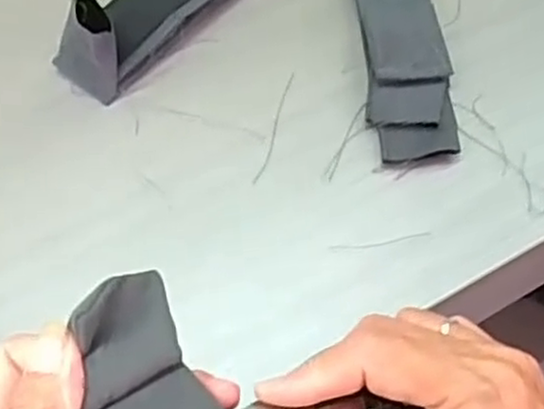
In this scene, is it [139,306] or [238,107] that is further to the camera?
[238,107]

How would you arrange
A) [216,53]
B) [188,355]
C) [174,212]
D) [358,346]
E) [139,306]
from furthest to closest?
[216,53], [174,212], [188,355], [139,306], [358,346]

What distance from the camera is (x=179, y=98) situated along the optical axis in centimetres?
44.5

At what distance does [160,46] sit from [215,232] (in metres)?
0.13

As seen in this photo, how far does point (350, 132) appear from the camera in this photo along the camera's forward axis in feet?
1.39

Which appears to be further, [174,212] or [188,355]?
[174,212]

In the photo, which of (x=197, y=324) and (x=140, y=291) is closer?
(x=140, y=291)

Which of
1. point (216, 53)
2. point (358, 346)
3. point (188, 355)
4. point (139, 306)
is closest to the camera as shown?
point (358, 346)

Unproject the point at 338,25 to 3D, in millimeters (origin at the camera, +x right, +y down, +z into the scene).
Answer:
(42, -112, 459)

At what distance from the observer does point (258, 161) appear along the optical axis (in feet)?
1.39

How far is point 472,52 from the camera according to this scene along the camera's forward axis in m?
0.45

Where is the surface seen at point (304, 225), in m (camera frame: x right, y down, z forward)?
(0.018, 0.012, 0.404)

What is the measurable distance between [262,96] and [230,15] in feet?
0.21

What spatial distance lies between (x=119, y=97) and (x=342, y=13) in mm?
147

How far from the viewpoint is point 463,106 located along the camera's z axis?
42.9 centimetres

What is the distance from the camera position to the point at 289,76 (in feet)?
1.47

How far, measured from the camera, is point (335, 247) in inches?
15.63

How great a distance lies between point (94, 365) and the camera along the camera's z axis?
0.788 ft

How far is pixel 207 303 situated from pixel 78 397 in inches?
6.15

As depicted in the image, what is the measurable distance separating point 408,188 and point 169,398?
0.689 feet

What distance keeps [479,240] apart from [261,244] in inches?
4.65

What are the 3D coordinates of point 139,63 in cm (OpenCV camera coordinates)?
(-7.9, -8.4, 45.0)

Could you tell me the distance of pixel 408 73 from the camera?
1.381 feet
